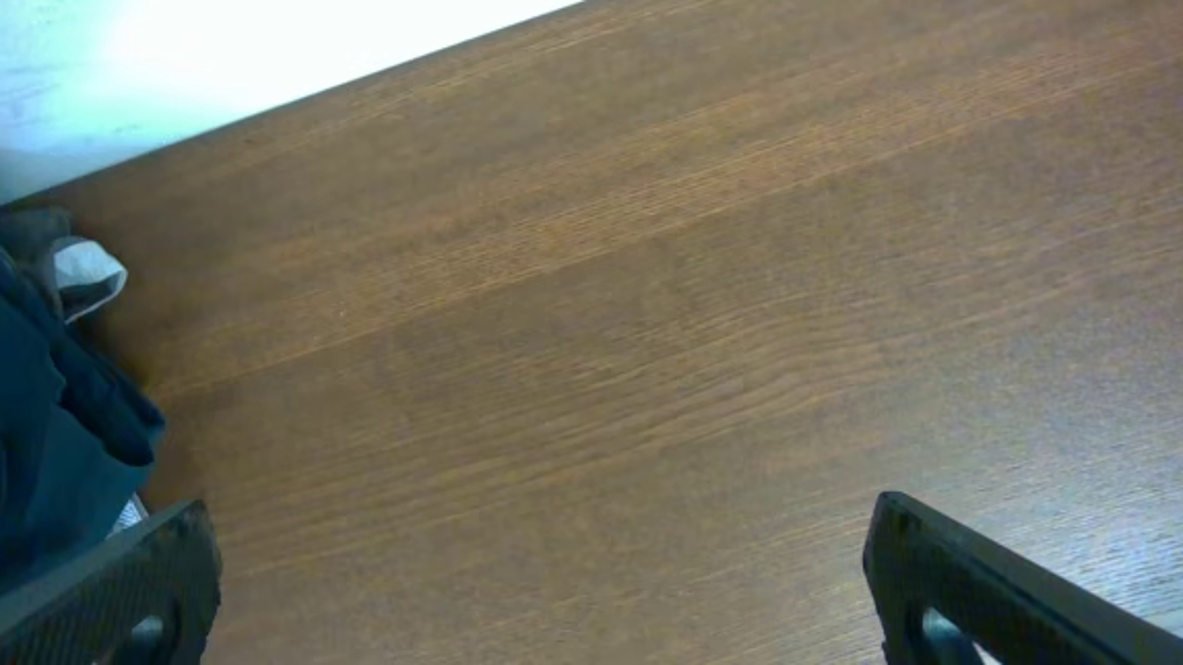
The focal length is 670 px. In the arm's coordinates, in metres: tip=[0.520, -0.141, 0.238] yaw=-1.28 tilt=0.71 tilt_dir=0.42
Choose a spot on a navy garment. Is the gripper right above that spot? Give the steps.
Navy garment: pixel (11, 407)
Spot straight below the gripper: (598, 486)
Offset right in the picture ≈ -0.272 m
Offset up in the picture ≈ 0.031 m
Picture right, in the arm's axes = (cos(yaw), sin(yaw)) = (cos(-1.28), sin(-1.28)) = (0.287, -0.958)
Picture up, in the arm's axes = (-sin(yaw), cos(yaw)) = (0.958, 0.287)
Move = offset right × picture right + offset up × picture up = -0.272 × (0.287, -0.958) + 0.031 × (0.958, 0.287) = (-0.048, 0.269) m
Goal = tip + move = (0.520, -0.141) + (-0.048, 0.269) = (0.472, 0.128) m
Length of the move = √((-0.048)² + 0.269²) = 0.273 m
Lined up (within 0.02 m)? 0.273 ≥ 0.02, so no
